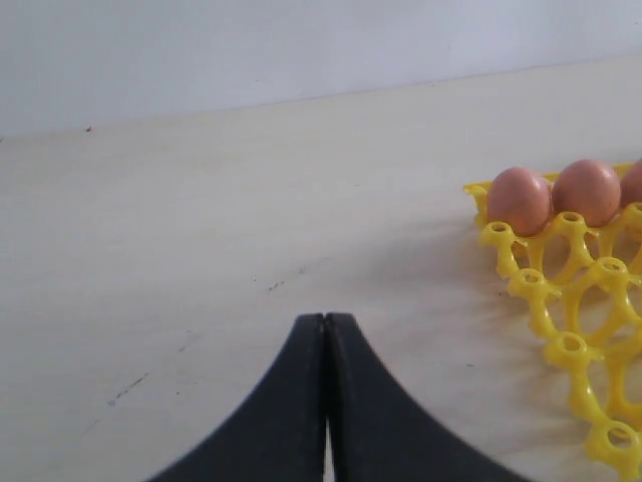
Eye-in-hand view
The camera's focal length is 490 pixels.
Q: What's the straight distance from pixel (510, 316) over to pixel (103, 323)? I need it in cm. Spell it out.
A: twenty-eight centimetres
Q: Does pixel (295, 48) sit beyond the 100 centimetres mark from the camera? (Y/N)
A: N
Q: Measure pixel (504, 52) to pixel (578, 427), straight line. I need it in cm. Spell it out.
A: fifty-four centimetres
Q: which one closer to camera, pixel (578, 427) or pixel (510, 316)?
A: pixel (578, 427)
Q: What is the distance between pixel (29, 172) and pixel (454, 29), measured point to point? I need it in cm. Spell it out.
A: fifty-four centimetres
Q: Can you tell how far pixel (29, 172) is from the camera? I need it in cm. Spell it out.
A: fifty-six centimetres
Q: Please tell me the depth of pixel (103, 323) as seen from the camera. I need it in cm. Spell it out.
A: thirty-five centimetres
